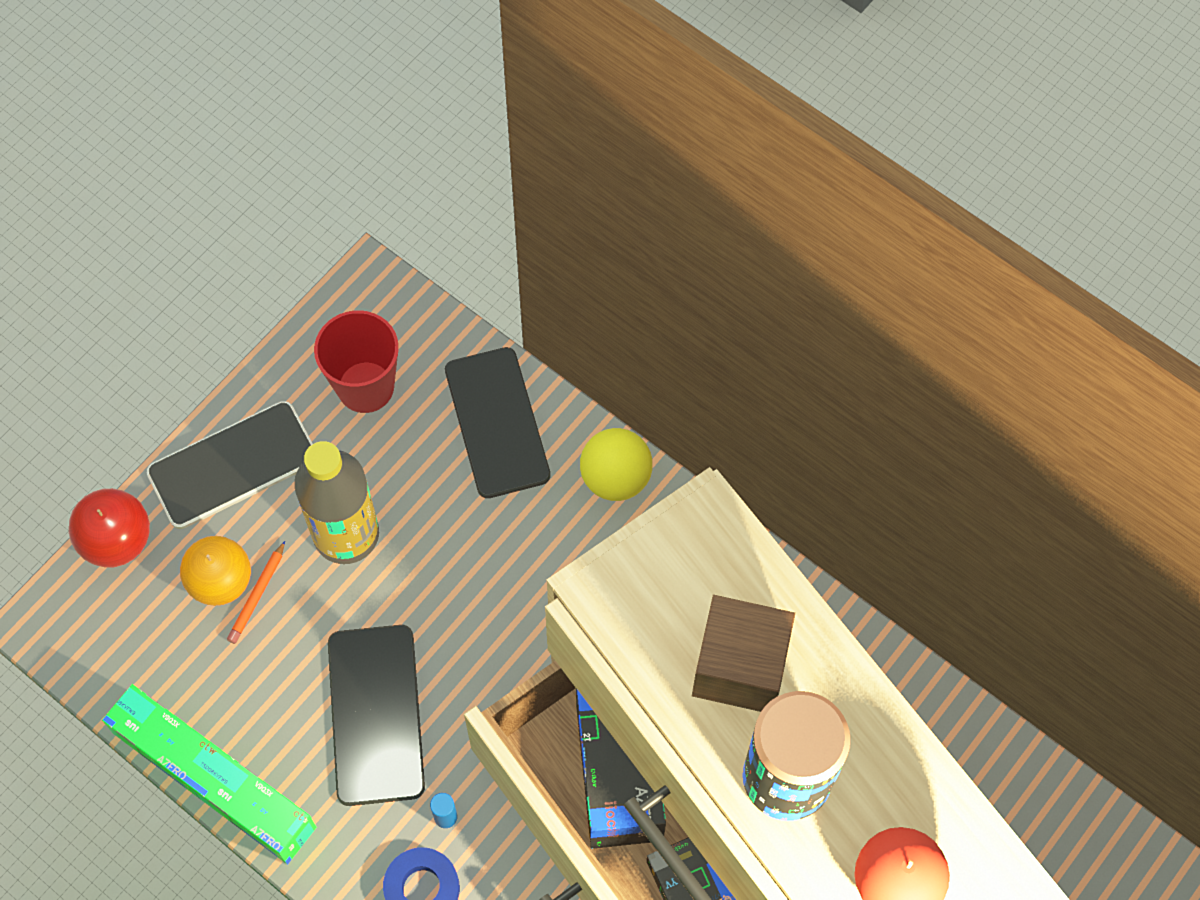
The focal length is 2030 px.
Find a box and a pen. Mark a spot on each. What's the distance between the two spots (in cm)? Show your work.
Box: pixel (210, 774), depth: about 172.0 cm
Pen: pixel (256, 595), depth: about 182.4 cm
Gap in the image plane: about 14.6 cm
Depth gap = 182.4 - 172.0 = 10.4 cm
Straight-line distance = sqrt(gap in the image plane^2 + depth gap^2) = sqrt(14.6^2 + 10.4^2) = 17.9 cm
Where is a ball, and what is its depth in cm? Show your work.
Position in the image: (616, 464)
Opposite edges: (580, 464), (652, 464)
Span in the image = 652 - 580 = 72 px
Physical span: about 6.5 cm
Distance = focal length * physical span / span in the image = 2030 * 6.5 / 72 = 183.3 cm
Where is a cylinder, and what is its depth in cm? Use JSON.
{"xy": [443, 810], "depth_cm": 170.9}
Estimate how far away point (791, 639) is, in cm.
154.4
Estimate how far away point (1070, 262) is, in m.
2.75
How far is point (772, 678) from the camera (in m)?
1.47
